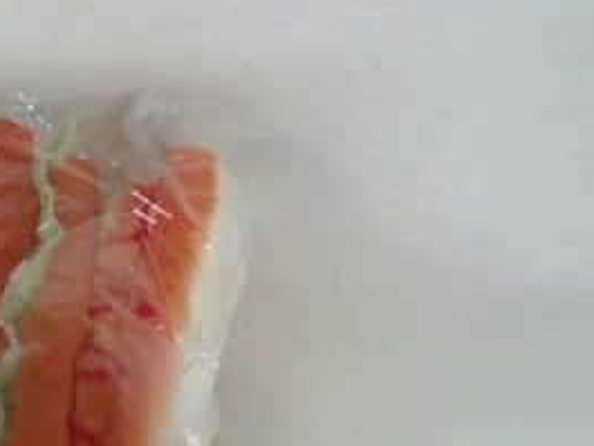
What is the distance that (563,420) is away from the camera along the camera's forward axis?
24.8cm

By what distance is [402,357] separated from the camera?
0.780 feet

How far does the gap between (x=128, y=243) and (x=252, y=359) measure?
0.305 feet

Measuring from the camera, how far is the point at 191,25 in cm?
20.9

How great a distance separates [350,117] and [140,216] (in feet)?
0.267

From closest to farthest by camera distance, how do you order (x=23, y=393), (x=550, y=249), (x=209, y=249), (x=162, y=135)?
(x=23, y=393), (x=209, y=249), (x=162, y=135), (x=550, y=249)

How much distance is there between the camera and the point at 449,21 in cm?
21.6

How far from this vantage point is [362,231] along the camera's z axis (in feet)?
0.747

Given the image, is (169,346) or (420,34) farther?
(420,34)

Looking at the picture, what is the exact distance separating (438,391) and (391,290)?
31 mm

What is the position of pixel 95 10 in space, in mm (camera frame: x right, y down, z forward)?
(-49, -52, 205)

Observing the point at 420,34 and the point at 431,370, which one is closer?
the point at 420,34

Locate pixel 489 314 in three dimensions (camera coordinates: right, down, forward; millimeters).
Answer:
(48, 23, 238)

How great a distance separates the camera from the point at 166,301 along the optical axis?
0.461 ft

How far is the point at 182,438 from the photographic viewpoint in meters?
0.137

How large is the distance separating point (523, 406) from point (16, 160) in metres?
0.151

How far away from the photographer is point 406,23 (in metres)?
0.215

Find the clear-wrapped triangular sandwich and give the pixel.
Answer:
(79, 373)
